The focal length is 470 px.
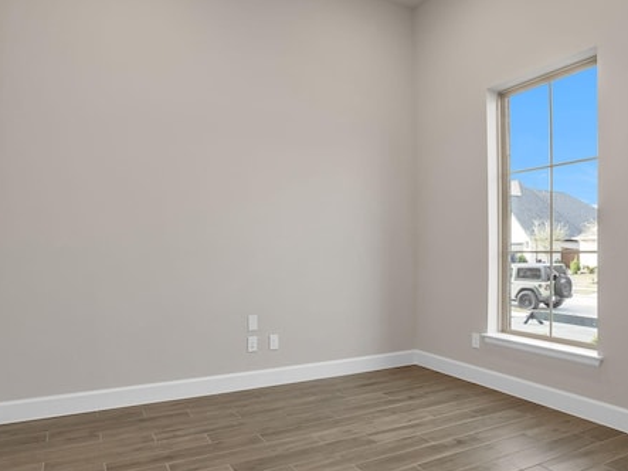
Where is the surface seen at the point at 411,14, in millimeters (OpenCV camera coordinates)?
(927, -2102, 4452)

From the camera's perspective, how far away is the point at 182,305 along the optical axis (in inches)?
129

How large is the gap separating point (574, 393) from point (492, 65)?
2.42m

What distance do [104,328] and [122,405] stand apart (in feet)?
1.71

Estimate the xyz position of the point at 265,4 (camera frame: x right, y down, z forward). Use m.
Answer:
(-0.39, -1.83, 3.66)

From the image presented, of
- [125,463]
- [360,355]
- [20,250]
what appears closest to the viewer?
[125,463]

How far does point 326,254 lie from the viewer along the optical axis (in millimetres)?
3927

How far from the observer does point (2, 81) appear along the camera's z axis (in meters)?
2.76

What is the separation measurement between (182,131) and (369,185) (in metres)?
1.70

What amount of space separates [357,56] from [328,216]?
4.80 feet

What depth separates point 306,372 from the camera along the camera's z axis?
3.76 metres

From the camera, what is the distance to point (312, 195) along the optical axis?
386cm

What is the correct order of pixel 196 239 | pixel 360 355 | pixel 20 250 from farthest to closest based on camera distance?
pixel 360 355 > pixel 196 239 > pixel 20 250

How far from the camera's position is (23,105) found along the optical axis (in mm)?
2816

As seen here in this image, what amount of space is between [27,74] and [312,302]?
2.56 meters

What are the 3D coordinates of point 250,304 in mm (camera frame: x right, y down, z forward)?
(-490, 523, 3544)

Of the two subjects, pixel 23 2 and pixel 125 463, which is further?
pixel 23 2

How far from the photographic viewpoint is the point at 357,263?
4.09m

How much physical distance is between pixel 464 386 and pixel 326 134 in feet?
7.54

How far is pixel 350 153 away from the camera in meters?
4.07

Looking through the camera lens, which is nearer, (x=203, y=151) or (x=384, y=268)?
(x=203, y=151)

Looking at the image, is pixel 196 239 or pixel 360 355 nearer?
pixel 196 239

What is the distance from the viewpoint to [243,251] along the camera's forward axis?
3.53 metres
